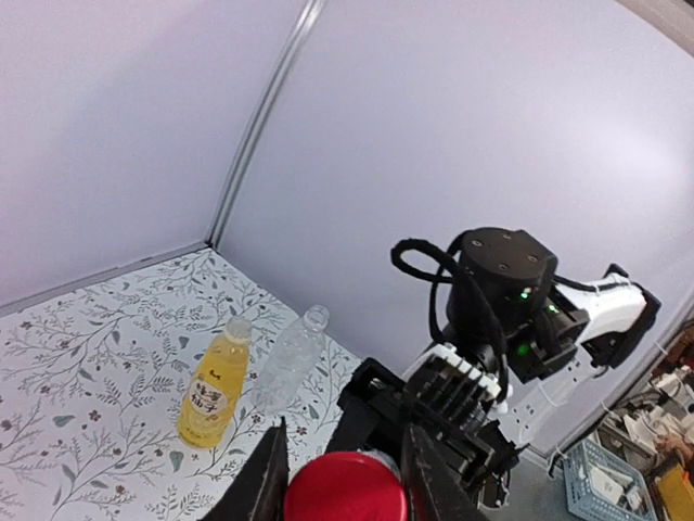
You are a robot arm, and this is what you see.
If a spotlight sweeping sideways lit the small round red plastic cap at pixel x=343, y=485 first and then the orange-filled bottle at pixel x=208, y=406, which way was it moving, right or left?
Left

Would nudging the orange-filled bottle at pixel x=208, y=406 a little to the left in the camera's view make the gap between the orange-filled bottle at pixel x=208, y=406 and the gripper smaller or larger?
Larger

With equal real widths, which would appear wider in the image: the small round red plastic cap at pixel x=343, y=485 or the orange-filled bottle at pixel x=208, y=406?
The small round red plastic cap

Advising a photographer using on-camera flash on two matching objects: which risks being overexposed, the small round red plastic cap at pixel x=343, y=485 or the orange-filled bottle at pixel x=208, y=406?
The small round red plastic cap

